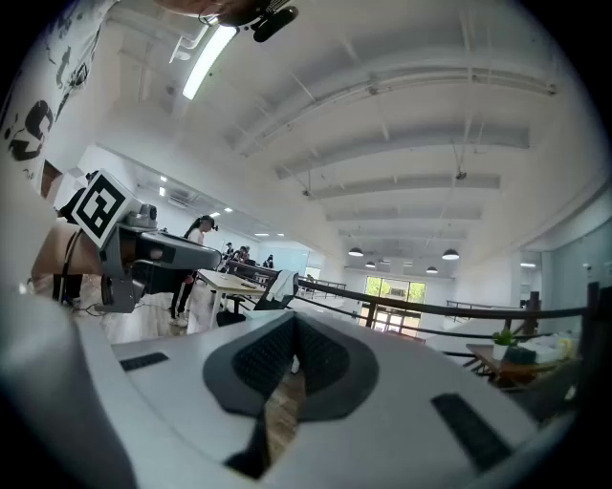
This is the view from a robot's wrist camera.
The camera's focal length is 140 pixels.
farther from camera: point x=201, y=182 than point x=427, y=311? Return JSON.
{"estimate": true}
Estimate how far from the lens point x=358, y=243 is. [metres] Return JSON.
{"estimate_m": 6.53}
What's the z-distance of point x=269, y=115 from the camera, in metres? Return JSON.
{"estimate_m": 1.91}
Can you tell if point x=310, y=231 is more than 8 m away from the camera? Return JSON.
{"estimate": false}
